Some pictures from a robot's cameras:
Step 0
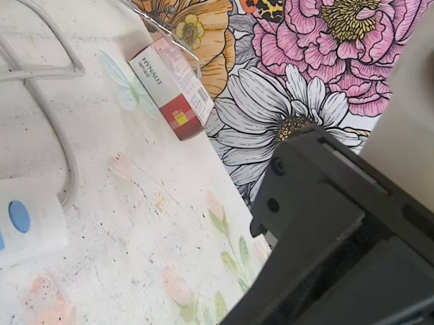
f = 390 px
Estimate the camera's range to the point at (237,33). 72.5 cm
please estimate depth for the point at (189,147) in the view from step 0 59.1 cm
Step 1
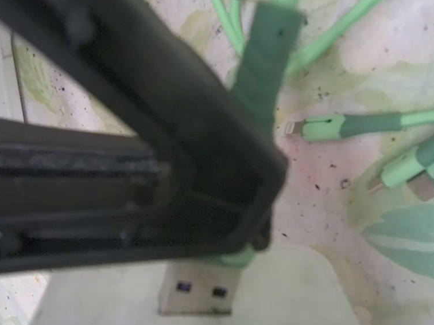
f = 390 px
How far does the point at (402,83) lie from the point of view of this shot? 12.3 cm
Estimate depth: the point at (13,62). 25.3 cm
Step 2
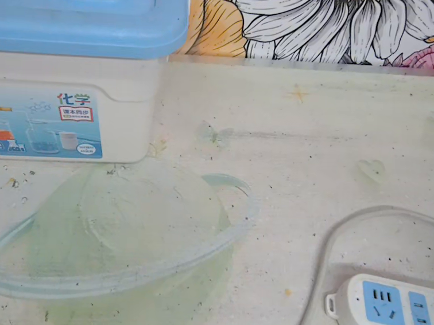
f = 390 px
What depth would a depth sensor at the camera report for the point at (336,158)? 48.3 cm
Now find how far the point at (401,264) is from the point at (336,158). 13.3 cm
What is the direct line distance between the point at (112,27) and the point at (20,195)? 20.2 cm
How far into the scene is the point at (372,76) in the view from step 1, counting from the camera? 12.8 cm
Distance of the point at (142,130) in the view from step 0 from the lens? 48.7 cm
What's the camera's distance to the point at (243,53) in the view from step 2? 59.2 cm
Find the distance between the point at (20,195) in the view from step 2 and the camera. 37.9 cm
